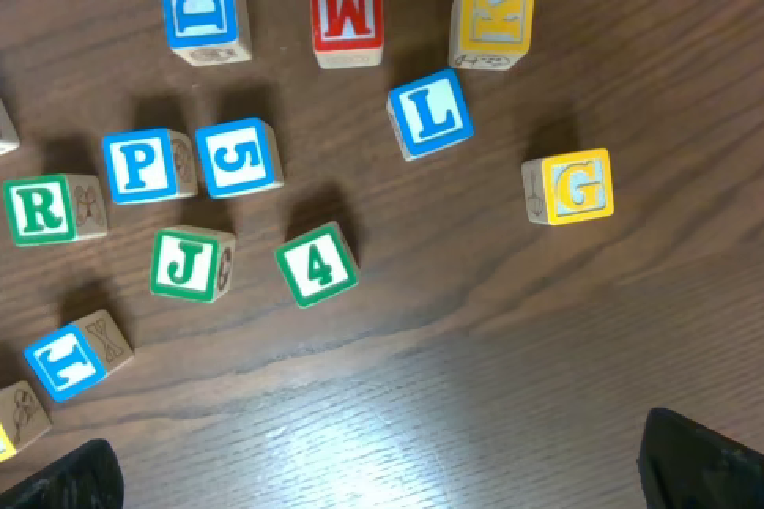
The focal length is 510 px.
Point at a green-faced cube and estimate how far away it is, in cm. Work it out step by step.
Position in the image: (55, 207)
Opposite edges: (51, 175), (59, 241)
Size in the image = √((59 - 51)² + (241 - 175)²) = 66 px
Physical size ≈ 2.9 cm
Depth = focal length × physical size / size in the image = 510 × 2.9 / 66 = 22.4 cm
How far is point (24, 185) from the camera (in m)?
0.23
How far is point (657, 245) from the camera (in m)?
0.26
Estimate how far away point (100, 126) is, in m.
0.25
